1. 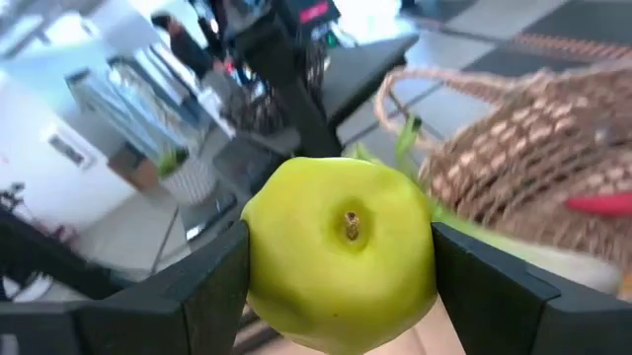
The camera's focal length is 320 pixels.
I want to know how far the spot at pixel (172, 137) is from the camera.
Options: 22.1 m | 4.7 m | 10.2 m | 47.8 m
4.7 m

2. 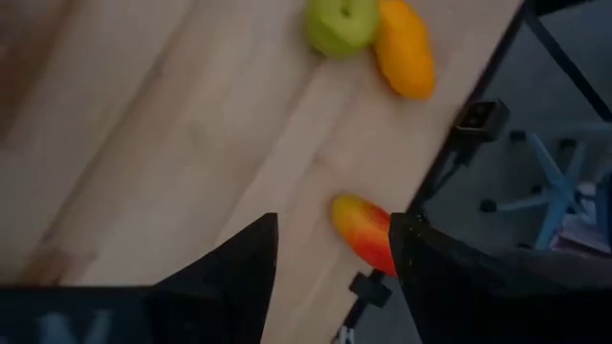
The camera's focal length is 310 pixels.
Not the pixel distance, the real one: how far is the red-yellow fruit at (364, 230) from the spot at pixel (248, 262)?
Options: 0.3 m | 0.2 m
0.3 m

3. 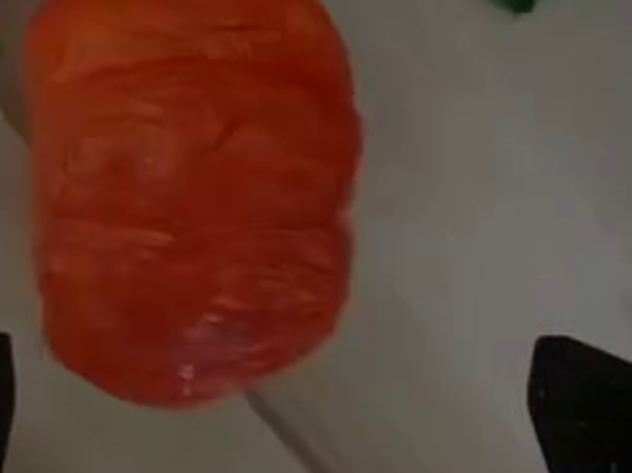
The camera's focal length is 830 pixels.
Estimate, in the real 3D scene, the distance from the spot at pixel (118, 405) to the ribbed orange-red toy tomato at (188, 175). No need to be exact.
0.1 m.

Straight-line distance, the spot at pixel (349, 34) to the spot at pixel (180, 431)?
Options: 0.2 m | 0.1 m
0.1 m

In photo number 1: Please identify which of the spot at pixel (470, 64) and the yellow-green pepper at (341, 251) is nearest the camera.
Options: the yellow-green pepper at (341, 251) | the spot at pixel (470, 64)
the yellow-green pepper at (341, 251)

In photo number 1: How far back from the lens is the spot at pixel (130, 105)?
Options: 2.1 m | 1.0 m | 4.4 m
4.4 m

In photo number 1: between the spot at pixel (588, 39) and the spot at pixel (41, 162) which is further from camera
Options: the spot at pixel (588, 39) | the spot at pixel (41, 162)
the spot at pixel (41, 162)

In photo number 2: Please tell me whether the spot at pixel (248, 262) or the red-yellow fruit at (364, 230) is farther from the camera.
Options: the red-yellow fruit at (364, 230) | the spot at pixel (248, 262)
the red-yellow fruit at (364, 230)

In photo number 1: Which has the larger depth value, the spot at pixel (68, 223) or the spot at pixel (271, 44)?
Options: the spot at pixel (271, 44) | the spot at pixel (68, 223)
the spot at pixel (68, 223)

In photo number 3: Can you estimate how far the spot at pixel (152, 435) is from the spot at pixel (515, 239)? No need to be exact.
0.1 m.

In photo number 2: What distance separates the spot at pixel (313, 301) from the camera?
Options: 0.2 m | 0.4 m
0.4 m

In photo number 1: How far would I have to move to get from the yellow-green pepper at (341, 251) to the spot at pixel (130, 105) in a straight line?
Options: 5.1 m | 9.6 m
5.1 m

